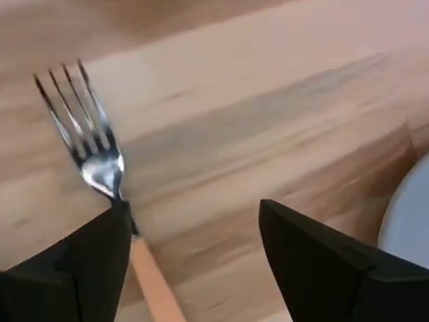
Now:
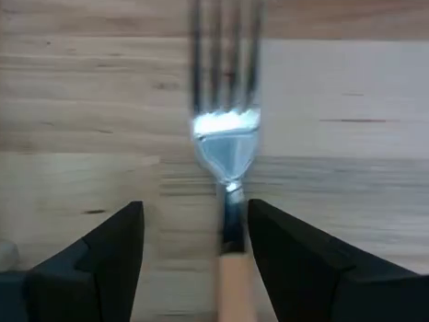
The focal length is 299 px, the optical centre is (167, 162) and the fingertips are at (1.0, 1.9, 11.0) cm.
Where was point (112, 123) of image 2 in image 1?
[4, 159]
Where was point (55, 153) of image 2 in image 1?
out of view
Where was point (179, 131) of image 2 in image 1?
[55, 148]
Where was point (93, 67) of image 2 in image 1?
out of view
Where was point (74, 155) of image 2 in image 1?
out of view
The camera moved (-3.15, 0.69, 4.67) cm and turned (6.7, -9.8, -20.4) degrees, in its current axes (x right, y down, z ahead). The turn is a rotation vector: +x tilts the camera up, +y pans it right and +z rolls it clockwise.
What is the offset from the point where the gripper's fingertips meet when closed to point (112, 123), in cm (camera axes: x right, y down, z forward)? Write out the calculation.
Same point in image 1: (4, 159)
Lens distortion: small
Corrected for the turn = (4, 159) rotated by (-6.7, 9.8, 20.4) degrees = (69, 148)
Parallax in x = 69 - 112 = -43 px
Pixels from centre = 69 - 167 = -98 px
Depth = (focal length * move right - pixels from centre * move ahead) / parallax = (299 * (-3.15) - (-98) * 4.67) / (-43) = (-941.85 - (-457.66)) / (-43) = -484.19 / (-43) = 11.3 cm
Right of the camera = (x - centre x) * depth / focal length = (112 - 167) * 11.3 / 299 = -2.1 cm
Down from the camera = (y - centre y) * depth / focal length = (123 - 162) * 11.3 / 299 = -1.5 cm
Offset = (right, down, depth) - fingertips = (-2.1, -1.5, 11.3) - (1.0, 1.9, 11.0) = (-3.1, -3.4, 0.3) cm
Would closing now pinch that exact spot? no
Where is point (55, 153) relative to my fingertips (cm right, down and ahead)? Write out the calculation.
Same point in image 1: out of view, so can't triangulate
Estimated depth ≈ 11.1 cm
Right of the camera = (x - centre x) * depth / focal length = (55 - 167) * 11.1 / 299 = -4.2 cm
Down from the camera = (y - centre y) * depth / focal length = (153 - 162) * 11.1 / 299 = -0.3 cm
Offset = (right, down, depth) - fingertips = (-4.2, -0.3, 11.1) - (1.0, 1.9, 11.0) = (-5.2, -2.2, 0.1) cm
Would closing now pinch that exact spot? no
